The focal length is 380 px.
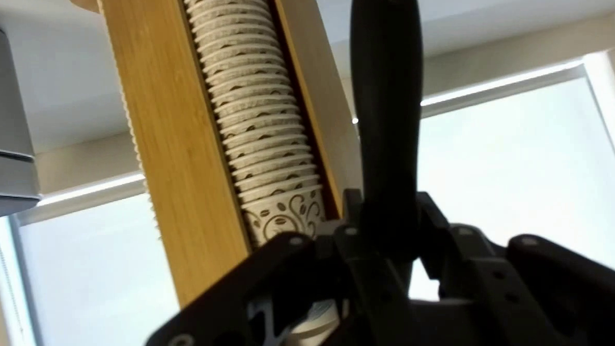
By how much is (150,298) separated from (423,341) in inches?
36.22

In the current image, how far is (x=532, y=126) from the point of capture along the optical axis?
88.9 centimetres

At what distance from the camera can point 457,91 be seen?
2.910 ft

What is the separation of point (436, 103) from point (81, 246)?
34.98 inches

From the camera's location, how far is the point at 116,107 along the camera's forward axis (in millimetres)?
767

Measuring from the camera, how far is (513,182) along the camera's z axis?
0.887 m

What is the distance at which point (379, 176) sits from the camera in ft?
0.457

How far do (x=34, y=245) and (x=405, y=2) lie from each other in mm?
1036

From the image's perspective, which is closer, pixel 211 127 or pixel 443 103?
pixel 211 127

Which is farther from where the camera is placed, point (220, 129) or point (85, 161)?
point (85, 161)

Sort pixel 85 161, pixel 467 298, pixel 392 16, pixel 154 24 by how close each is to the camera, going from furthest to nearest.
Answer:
pixel 85 161 → pixel 154 24 → pixel 392 16 → pixel 467 298

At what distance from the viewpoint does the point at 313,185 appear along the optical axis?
12.51 inches

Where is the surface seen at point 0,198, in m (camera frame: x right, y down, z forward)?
(-0.324, 0.027, 0.408)

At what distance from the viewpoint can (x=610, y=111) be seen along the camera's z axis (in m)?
0.879

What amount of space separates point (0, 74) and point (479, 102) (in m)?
0.884

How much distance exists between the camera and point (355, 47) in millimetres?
137

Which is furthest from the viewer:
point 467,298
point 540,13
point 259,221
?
point 540,13

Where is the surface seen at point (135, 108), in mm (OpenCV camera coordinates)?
(-157, -59, 351)

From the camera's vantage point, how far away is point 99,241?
0.884 meters

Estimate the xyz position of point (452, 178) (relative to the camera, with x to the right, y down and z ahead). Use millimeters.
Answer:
(342, 13, 888)

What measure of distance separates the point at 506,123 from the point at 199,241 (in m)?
0.817

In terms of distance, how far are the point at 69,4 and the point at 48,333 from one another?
0.762m

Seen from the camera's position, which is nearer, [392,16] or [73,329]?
[392,16]
